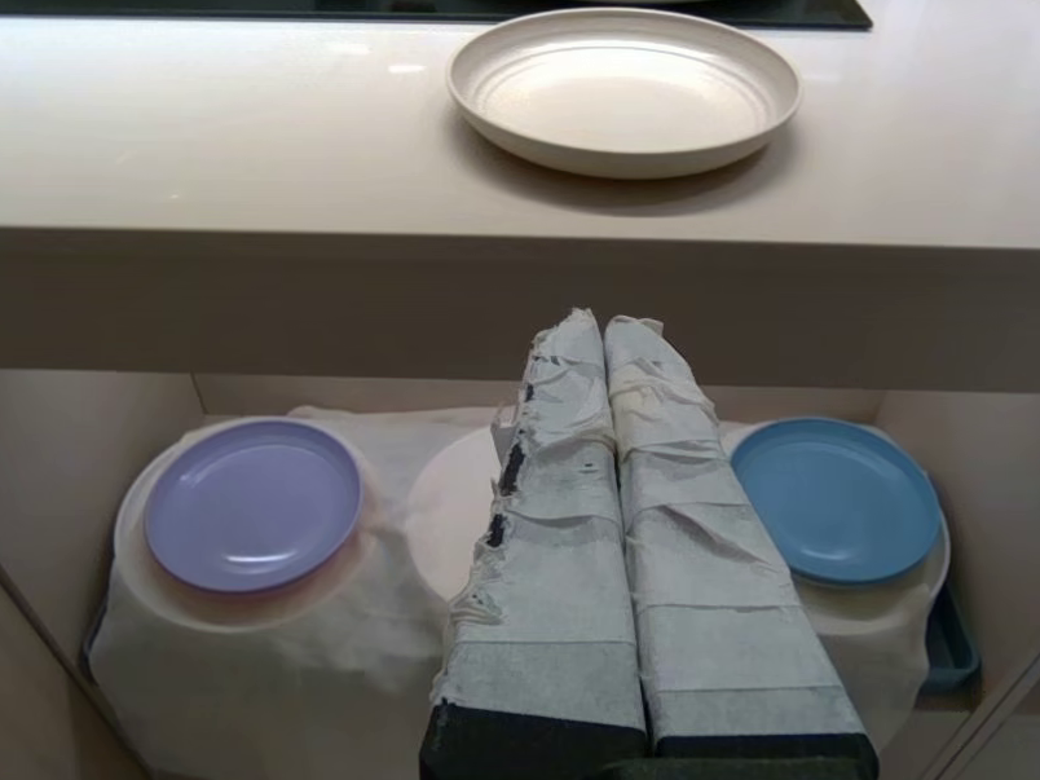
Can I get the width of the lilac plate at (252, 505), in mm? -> About 203 millimeters, judging by the image.
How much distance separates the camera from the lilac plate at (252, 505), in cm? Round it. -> It's 81 centimeters away.
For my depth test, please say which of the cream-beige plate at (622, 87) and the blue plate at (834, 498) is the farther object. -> the blue plate
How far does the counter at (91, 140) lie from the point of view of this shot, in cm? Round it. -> It's about 47 centimeters away.
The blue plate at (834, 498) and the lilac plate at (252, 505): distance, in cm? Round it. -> About 57 centimeters apart.
